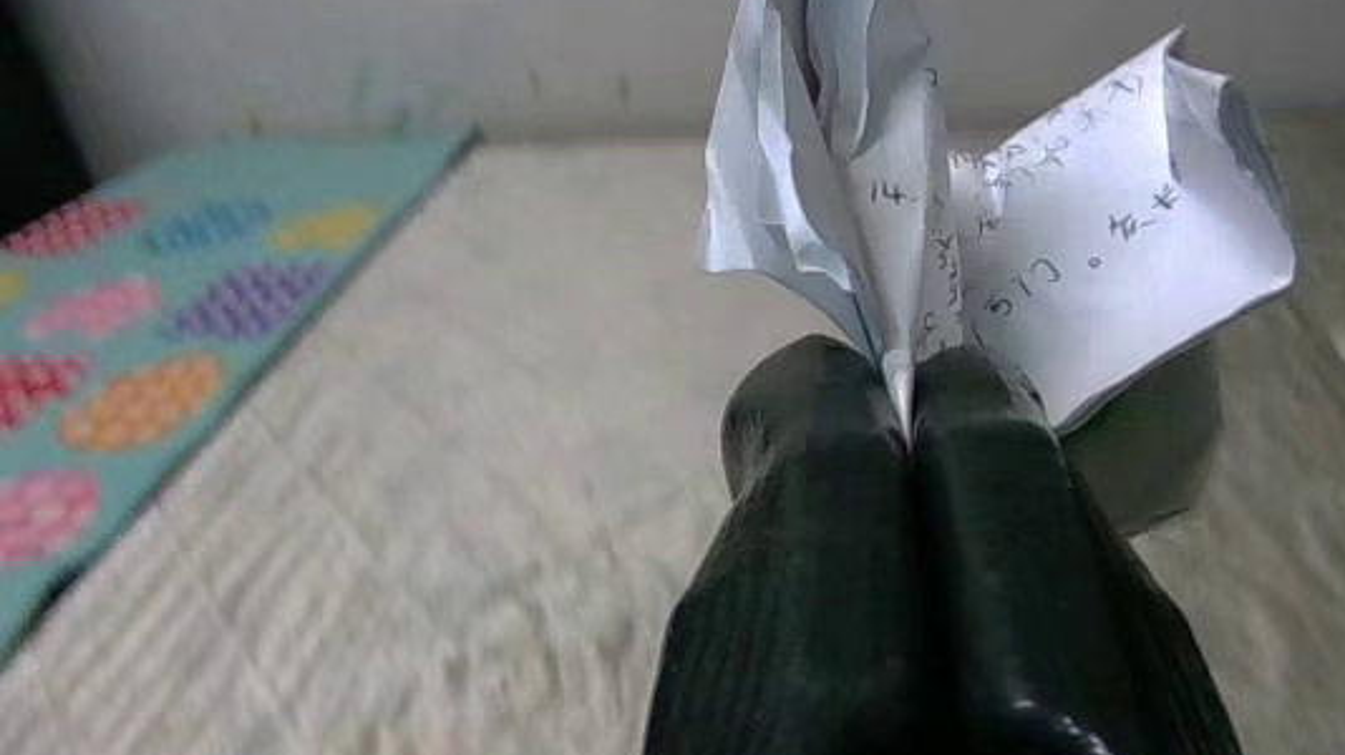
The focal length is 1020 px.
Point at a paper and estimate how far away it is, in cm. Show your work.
Location: (1084, 247)
Edge pixels: (730, 58), (1215, 324)
Size in the image = √((1215 - 730)² + (324 - 58)²) = 553 px
Physical size ≈ 6.2 cm
Depth = focal length · physical size / size in the image = 1020 · 6.2 / 553 = 11.4 cm
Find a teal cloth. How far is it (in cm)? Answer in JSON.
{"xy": [154, 293], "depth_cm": 101.6}
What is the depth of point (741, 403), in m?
0.09
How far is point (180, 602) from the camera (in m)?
0.66
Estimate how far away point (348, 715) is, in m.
0.57
